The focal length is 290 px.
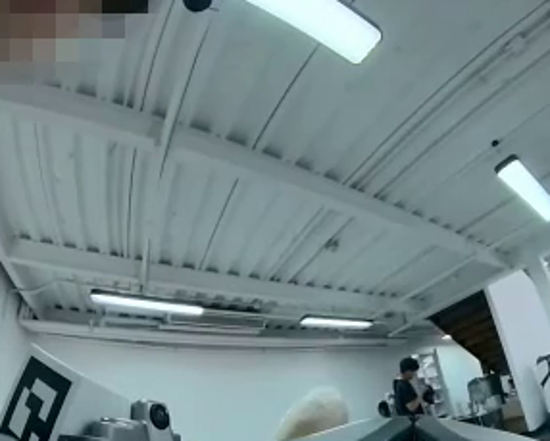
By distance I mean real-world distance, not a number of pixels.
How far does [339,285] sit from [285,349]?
1.556m

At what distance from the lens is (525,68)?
1269 millimetres

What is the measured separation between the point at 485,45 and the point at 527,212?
2103 millimetres

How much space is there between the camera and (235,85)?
1.703m

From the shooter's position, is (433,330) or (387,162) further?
(433,330)

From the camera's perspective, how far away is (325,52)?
1497 mm

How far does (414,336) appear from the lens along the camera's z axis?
4.749m

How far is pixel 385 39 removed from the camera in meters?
1.384

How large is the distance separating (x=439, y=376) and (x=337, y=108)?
4.557 metres

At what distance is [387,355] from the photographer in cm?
468.9

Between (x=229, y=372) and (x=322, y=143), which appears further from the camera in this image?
(x=229, y=372)

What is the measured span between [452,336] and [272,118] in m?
4.414

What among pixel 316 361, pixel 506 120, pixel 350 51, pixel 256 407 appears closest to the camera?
pixel 350 51

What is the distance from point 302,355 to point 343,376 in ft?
2.560

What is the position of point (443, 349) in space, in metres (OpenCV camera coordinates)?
(2.781, 2.248, 4.133)

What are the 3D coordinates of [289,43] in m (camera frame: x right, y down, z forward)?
(0.014, -0.898, 1.484)

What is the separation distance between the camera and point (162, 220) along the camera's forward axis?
2.654m

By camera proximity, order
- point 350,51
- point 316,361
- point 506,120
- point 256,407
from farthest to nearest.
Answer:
point 316,361
point 256,407
point 506,120
point 350,51

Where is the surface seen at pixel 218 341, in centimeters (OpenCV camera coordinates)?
(-86.1, 161.9, 408.2)

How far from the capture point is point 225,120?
1887mm

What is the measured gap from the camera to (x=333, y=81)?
1623 mm

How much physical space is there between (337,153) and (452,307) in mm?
3618

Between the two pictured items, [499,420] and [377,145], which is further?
[499,420]
